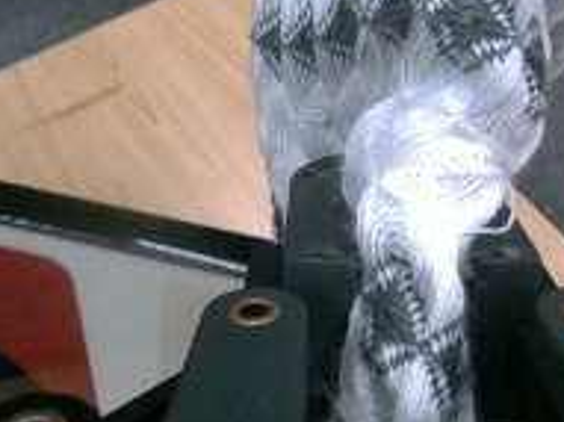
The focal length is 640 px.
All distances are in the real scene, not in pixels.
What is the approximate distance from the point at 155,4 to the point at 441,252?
576 mm

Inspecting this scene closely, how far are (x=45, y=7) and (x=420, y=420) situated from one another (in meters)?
1.479

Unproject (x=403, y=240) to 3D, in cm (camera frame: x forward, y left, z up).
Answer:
(7.5, -1.4, -0.3)

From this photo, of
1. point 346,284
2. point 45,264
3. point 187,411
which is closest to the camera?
point 187,411

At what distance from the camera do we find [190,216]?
48.9cm

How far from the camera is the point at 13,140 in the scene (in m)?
0.527

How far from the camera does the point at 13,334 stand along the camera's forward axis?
0.637ft

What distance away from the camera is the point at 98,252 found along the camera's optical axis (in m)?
0.160

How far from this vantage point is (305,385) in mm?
62

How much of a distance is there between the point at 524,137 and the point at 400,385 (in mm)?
34

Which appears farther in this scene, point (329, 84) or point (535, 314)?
point (329, 84)

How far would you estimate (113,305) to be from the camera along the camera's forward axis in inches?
6.78

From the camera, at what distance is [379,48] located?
0.278 feet

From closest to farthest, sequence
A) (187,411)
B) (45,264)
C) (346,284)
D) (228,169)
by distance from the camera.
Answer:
(187,411) < (346,284) < (45,264) < (228,169)

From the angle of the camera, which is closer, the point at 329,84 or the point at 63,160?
the point at 329,84

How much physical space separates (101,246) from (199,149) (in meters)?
0.365

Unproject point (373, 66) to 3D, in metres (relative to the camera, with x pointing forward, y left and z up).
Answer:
(0.086, -0.013, 0.020)

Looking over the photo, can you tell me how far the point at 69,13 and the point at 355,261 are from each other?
1.436 metres

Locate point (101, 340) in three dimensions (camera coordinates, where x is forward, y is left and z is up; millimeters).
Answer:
(184, 49, -36)

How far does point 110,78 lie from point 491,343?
1.720ft

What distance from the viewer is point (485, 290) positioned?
0.248 ft

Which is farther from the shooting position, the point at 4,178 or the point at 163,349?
the point at 4,178

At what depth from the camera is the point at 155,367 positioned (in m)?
0.186
